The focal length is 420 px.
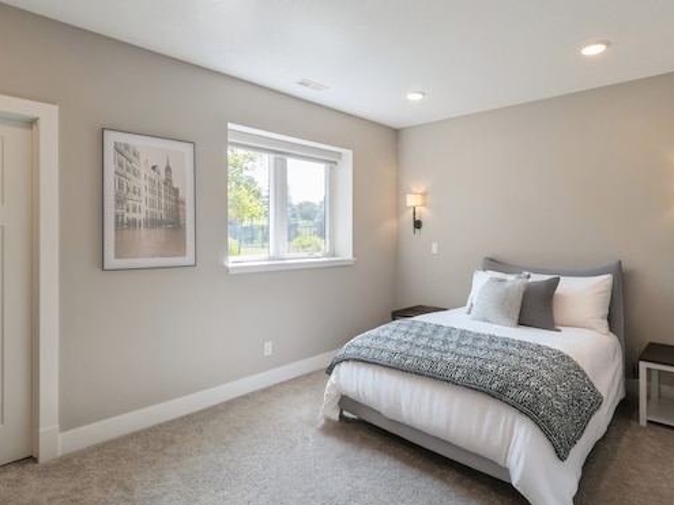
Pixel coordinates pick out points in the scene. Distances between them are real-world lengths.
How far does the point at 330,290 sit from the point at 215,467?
1.99 meters

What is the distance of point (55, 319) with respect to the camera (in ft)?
8.31

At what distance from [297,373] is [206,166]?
6.42 feet

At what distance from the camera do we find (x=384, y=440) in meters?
2.64

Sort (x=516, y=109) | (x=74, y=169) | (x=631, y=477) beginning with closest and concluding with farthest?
(x=631, y=477) → (x=74, y=169) → (x=516, y=109)

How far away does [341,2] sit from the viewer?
7.10 ft

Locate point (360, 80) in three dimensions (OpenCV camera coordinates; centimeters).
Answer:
(19, -136, 328)

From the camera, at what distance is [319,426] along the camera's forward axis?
284cm

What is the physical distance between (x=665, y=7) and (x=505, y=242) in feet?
7.18

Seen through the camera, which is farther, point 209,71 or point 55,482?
point 209,71

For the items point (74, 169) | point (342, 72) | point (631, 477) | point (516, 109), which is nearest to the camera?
point (631, 477)

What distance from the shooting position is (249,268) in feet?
11.3

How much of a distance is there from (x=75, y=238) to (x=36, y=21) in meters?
1.23

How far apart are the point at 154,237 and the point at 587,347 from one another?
9.61 feet

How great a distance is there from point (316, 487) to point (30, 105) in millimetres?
2587

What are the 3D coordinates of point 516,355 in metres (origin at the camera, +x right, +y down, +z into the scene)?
(1.01, 0.58, 2.27)

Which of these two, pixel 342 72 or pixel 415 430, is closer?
pixel 415 430

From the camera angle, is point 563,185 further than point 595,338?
Yes

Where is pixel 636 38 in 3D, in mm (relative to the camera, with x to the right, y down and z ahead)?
(1861, -1327, 2439)

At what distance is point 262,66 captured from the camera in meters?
3.05

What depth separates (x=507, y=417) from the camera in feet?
6.41

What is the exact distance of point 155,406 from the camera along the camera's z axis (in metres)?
2.97

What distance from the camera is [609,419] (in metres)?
2.51
